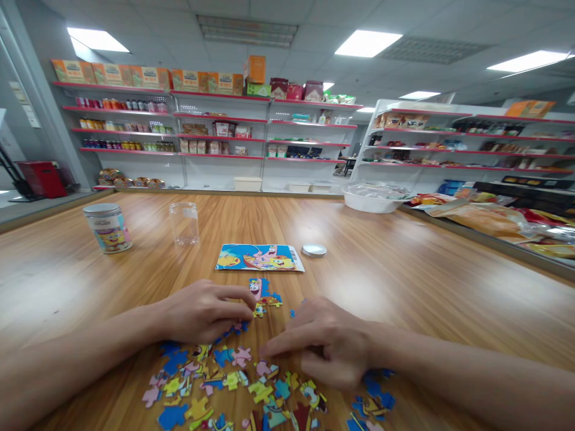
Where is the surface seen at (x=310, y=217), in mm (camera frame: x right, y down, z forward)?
(73, 10, 655)

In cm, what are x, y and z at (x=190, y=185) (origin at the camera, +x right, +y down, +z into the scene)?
(-156.3, -63.2, 279.0)

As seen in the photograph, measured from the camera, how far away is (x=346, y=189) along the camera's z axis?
81.8 cm

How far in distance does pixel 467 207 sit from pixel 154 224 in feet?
3.383

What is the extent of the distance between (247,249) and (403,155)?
3886mm

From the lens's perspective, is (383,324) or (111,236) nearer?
(383,324)

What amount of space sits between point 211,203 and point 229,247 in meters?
0.363

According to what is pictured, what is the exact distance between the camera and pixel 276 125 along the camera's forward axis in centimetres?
255.5

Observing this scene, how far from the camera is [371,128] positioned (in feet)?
9.463

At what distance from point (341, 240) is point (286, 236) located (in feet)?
0.455

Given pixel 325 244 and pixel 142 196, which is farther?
pixel 142 196

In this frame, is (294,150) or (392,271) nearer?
(392,271)

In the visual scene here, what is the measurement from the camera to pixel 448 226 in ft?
2.193

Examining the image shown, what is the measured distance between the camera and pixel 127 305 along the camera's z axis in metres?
0.233

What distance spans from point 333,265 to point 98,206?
0.478 metres

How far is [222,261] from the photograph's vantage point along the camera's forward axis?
0.352 m

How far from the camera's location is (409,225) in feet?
2.208

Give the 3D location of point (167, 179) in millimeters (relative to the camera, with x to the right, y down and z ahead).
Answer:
(-2020, -817, 2855)

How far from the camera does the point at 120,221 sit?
316 millimetres

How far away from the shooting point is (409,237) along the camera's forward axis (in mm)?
578

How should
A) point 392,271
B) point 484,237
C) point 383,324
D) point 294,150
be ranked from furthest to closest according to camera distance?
point 294,150
point 484,237
point 392,271
point 383,324

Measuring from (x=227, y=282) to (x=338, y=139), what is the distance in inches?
134.86

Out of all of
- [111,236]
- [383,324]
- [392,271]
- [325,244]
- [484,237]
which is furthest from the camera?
[484,237]
